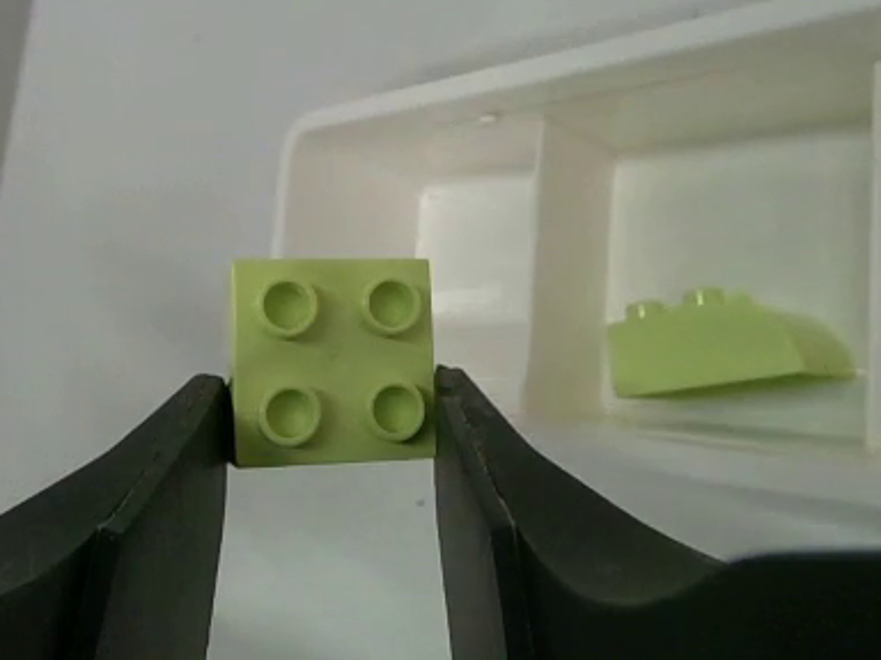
Operator: Listing the green slope and the studded green brick at 331,360 by position from left to right, someone accidentally reversed the order. Which ended up first, the studded green brick at 331,360 or the green slope?
Robot: the green slope
Operator: Suppose something hits the studded green brick at 331,360 on the side opposite the green slope. Does the studded green brick at 331,360 move right or left in the image?
Robot: right
